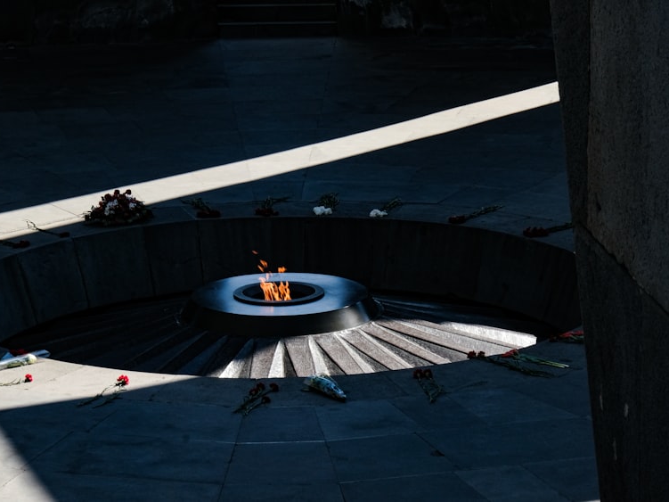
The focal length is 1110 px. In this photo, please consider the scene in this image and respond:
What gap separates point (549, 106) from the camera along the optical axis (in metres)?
16.9

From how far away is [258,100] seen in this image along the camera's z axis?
58.5 ft

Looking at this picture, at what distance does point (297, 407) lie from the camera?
24.7 ft

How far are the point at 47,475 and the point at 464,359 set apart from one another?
13.4 feet

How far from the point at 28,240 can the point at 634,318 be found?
938 centimetres

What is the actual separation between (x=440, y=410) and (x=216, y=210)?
617cm

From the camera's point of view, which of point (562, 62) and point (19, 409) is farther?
point (19, 409)

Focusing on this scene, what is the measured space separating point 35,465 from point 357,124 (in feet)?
36.0

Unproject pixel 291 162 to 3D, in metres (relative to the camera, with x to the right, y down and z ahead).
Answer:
(-0.59, -1.21, 15.19)

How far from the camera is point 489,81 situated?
59.9 feet

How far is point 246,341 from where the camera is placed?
10.3 metres

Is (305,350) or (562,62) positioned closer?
(562,62)

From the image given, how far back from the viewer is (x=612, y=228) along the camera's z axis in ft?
12.8

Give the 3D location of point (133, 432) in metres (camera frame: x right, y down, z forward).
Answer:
(-1.29, 1.16, 7.03)

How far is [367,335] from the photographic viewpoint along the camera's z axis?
10.5m

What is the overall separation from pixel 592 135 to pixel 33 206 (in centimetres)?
1055

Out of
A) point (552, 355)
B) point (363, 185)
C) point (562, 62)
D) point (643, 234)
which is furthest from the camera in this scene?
point (363, 185)

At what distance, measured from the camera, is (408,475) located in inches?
247

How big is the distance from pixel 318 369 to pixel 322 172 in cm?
552

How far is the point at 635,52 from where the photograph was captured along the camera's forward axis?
3.46 metres

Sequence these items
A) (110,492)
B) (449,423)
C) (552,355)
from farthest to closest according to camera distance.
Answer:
1. (552,355)
2. (449,423)
3. (110,492)

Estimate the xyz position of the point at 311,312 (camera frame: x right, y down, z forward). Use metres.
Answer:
(-0.22, 0.58, 10.45)

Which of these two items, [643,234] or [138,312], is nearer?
[643,234]
